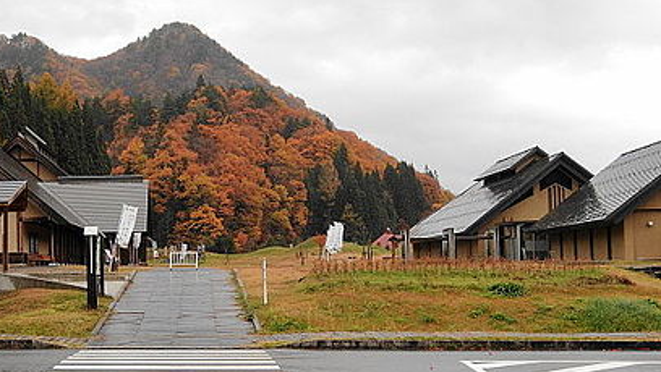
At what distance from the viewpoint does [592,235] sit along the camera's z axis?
35.7m

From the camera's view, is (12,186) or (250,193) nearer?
(12,186)

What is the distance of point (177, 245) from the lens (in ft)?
230

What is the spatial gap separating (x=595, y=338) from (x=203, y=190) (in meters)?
55.1

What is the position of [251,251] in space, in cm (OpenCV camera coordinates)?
(-653, 543, 7305)

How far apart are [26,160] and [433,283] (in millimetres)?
33526

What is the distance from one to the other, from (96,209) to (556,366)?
3511 centimetres

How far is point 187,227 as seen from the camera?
70431 mm

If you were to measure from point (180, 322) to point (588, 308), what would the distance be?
972 cm

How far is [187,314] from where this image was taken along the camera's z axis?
2241 cm

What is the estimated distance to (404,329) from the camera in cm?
2007

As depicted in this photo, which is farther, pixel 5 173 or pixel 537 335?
pixel 5 173

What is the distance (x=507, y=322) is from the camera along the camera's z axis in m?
21.0

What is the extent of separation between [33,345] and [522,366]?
9.40m

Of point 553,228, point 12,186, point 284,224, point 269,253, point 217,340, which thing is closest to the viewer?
point 217,340

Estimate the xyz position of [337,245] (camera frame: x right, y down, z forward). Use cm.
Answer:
(30, 278, 4191)

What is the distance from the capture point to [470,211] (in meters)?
43.7

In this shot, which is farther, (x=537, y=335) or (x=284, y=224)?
(x=284, y=224)

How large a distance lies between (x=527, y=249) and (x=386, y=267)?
16.1 m

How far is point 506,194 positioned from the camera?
1599 inches

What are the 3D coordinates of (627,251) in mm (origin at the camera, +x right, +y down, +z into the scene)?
(10525, 2357, 32821)

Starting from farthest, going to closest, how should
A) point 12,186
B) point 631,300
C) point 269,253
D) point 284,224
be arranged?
point 284,224 → point 269,253 → point 12,186 → point 631,300

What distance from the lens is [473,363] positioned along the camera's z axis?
15.5m
